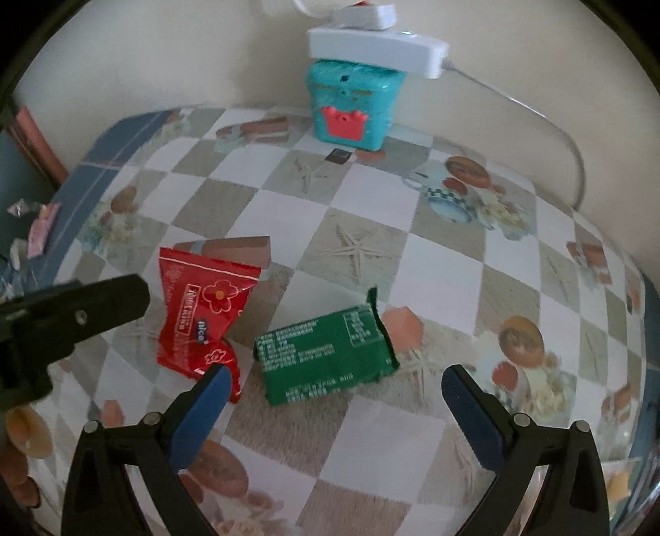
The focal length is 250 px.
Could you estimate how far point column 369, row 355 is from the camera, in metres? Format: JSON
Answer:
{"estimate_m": 0.132}
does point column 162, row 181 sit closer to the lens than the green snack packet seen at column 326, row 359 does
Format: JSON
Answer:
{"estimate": false}
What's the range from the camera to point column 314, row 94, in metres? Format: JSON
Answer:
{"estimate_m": 0.175}
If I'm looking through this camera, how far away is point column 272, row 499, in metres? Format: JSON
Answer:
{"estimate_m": 0.120}
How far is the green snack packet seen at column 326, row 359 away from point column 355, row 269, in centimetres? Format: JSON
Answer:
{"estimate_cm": 7.2}
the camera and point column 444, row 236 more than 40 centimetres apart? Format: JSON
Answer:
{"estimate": false}
